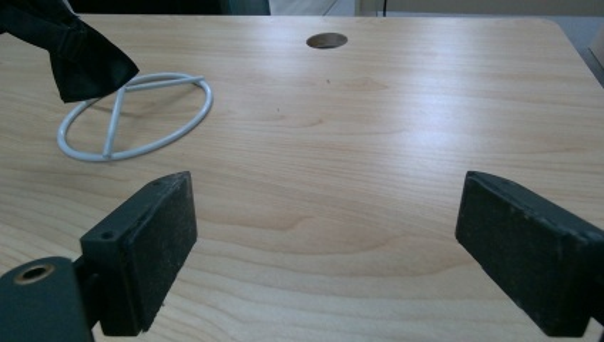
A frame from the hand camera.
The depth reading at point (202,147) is 0.243 m.
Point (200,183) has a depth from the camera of 0.215 m.
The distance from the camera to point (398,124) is 0.242 m.
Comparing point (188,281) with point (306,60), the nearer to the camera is point (188,281).
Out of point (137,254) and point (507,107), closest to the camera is point (137,254).
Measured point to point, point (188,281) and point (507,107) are 0.262 m apart.
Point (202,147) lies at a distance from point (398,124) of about 0.154 m.
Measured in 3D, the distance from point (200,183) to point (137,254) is 0.155 m.
